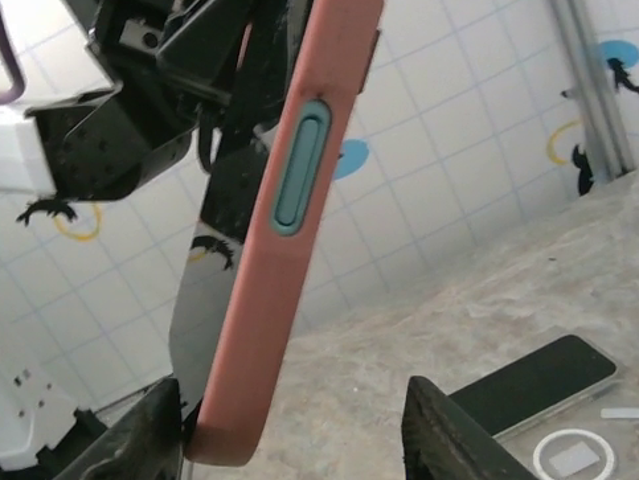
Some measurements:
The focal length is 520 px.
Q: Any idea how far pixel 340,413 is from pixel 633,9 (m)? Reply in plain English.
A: The vector from pixel 340,413 to pixel 633,9 has a length of 0.600 m.
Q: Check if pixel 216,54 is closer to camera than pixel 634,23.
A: yes
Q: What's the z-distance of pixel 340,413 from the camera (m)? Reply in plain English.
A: In camera coordinates, pixel 340,413 has a depth of 0.563 m.
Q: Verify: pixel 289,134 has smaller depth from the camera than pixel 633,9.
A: yes
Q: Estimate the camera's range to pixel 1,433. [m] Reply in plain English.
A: Relative to the camera, pixel 1,433 sits at a depth of 0.420 m.
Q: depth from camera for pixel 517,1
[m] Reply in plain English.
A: The camera is separated from pixel 517,1 by 0.732 m.
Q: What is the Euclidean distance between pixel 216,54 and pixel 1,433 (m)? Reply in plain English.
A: The Euclidean distance from pixel 216,54 to pixel 1,433 measures 0.416 m.
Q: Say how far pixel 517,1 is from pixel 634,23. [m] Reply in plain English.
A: In the real scene, pixel 517,1 and pixel 634,23 are separated by 0.151 m, point to point.
